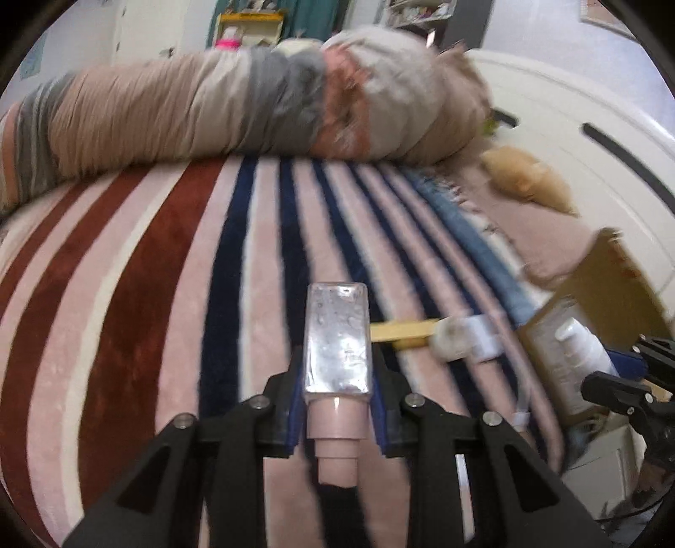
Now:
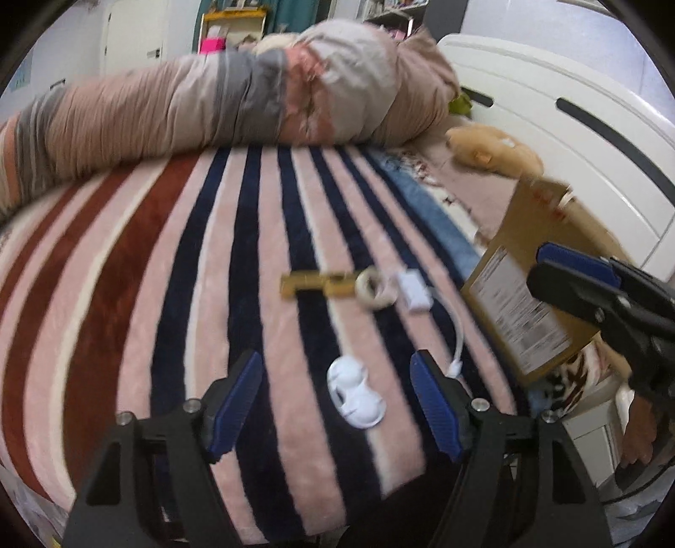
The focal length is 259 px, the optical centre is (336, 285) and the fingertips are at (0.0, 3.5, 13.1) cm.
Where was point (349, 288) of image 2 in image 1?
[421, 339]
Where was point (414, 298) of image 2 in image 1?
[485, 348]
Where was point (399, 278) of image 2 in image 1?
[465, 324]
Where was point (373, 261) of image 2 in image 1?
[435, 303]
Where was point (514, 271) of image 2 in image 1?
[580, 319]
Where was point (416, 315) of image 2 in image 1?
[484, 363]
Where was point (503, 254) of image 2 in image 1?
[571, 303]
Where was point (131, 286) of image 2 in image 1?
[154, 331]
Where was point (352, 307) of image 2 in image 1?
[427, 360]
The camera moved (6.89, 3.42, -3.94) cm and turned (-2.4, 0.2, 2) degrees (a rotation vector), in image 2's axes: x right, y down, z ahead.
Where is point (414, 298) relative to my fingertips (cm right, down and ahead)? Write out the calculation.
In image 1: (485, 348)
Lens distortion: too large to triangulate
Depth by eye ≈ 26.7 cm
Right of the camera ≈ 8.2 cm
Down from the camera ≈ 1.4 cm
Offset = (right, down, depth) - fingertips = (8.2, 1.4, 26.7) - (0.0, 3.5, 13.1) = (8.2, -2.1, 13.6) cm
Between the fingers? no
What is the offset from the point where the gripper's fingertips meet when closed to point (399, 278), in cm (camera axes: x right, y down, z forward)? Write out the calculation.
In image 1: (465, 324)
Lens distortion: too large to triangulate
Depth by eye ≈ 28.8 cm
Right of the camera = (x - centre x) · depth / focal length = (399 - 336) · 28.8 / 259 = 7.0 cm
Down from the camera = (y - centre y) · depth / focal length = (278 - 285) · 28.8 / 259 = -0.8 cm
Offset = (right, down, depth) - fingertips = (7.0, -0.8, 28.8) - (0.0, 3.5, 13.1) = (7.0, -4.3, 15.7) cm
Between the fingers? no
